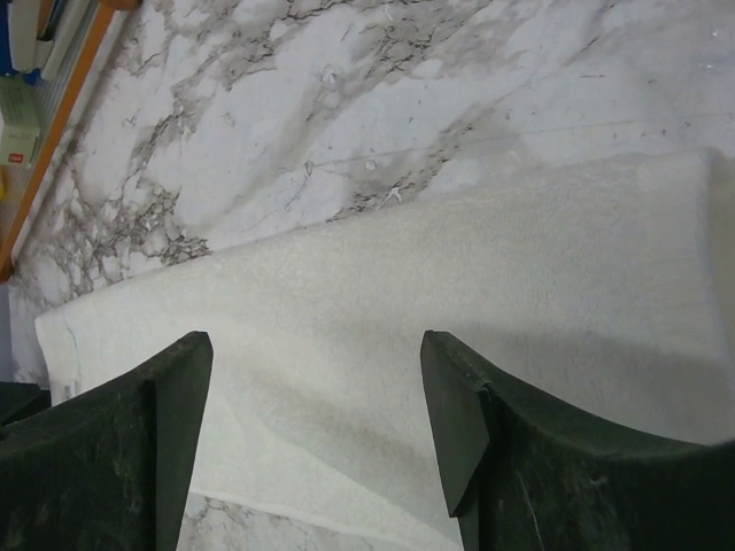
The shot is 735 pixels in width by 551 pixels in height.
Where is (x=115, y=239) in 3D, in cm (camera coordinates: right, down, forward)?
(-21.7, -3.1, 41.6)

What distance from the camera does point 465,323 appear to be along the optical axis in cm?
18.7

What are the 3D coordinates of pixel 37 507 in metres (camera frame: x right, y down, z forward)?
(-0.041, 0.029, 0.059)

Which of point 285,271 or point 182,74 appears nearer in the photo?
point 285,271

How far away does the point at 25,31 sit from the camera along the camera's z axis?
1.336ft

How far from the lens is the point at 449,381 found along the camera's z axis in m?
0.12

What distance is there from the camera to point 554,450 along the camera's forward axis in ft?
0.21

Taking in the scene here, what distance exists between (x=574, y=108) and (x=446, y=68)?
55 mm

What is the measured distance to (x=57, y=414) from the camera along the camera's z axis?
0.271ft

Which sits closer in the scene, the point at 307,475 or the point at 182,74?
the point at 307,475

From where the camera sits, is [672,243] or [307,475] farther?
[307,475]

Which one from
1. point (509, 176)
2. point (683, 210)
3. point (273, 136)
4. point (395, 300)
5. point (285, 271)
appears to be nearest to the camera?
point (683, 210)

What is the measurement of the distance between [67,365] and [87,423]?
0.48 m

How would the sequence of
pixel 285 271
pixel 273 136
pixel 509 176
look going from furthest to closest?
pixel 273 136
pixel 285 271
pixel 509 176

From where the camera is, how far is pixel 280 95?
0.860 ft

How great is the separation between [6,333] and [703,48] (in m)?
0.85

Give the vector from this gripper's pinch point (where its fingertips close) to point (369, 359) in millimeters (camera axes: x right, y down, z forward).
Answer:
(16, 18, 72)

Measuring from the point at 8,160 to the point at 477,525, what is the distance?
0.60 meters

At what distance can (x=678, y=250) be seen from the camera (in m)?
0.14

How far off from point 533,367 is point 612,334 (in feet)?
0.09

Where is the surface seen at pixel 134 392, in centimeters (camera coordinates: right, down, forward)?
(-4.4, 2.2, 9.1)

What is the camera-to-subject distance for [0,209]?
0.63 meters

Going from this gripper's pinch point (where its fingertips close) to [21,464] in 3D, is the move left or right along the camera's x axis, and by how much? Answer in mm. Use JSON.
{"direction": "left", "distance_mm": 26}

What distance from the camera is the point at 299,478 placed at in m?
0.26

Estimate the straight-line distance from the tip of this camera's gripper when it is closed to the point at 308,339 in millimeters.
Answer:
96

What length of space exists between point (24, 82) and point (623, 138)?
0.59 meters

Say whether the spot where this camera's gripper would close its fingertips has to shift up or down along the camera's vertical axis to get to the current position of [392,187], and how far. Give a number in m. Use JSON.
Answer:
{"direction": "up", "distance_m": 0.057}
